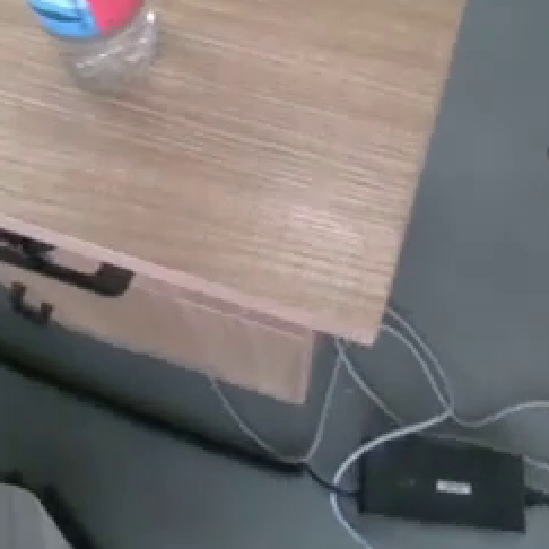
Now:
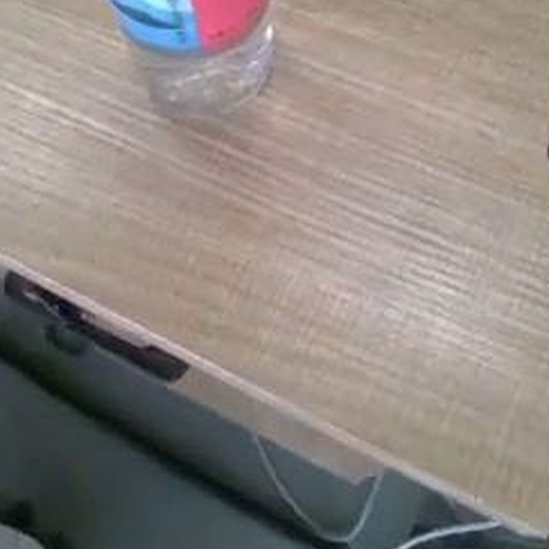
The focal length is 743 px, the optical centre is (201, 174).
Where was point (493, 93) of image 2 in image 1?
[321, 42]
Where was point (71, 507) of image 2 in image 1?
[55, 471]
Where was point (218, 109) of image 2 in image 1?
[122, 78]
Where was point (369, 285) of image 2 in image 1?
[243, 188]
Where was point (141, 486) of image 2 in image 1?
[116, 443]
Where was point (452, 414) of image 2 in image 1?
[308, 266]
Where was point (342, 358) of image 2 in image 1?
[229, 240]
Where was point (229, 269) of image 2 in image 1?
[142, 192]
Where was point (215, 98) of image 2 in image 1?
[119, 70]
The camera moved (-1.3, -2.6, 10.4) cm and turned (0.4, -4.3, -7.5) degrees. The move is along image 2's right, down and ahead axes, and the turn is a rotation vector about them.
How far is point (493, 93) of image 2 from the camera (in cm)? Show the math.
In image 1: (321, 42)
Lens distortion: small
Without the rotation = (321, 42) rotated by (-0.4, 4.3, 7.5) degrees = (395, 66)
Shift in x = 395 - 493 = -98 px
Pixels from centre = 395 - 201 = 194 px
Depth = (focal length * move right - pixels from centre * move ahead) / shift = (743 * (-1.3) - 194 * 10.4) / (-98) = (-965.9 - 2017.6) / (-98) = -2983.5 / (-98) = 30.4 cm
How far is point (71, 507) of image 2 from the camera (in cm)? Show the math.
In image 1: (55, 471)
Lens distortion: small
Without the rotation = (55, 471) rotated by (-0.4, 4.3, 7.5) degrees = (74, 455)
Shift in y = 455 - 507 = -52 px
Pixels from centre = 455 - 174 = 281 px
Depth = (focal length * move down - pixels from centre * move ahead) / shift = (743 * (-2.6) - 281 * 10.4) / (-52) = (-1931.8 - 2922.4) / (-52) = -4854.2 / (-52) = 93.3 cm
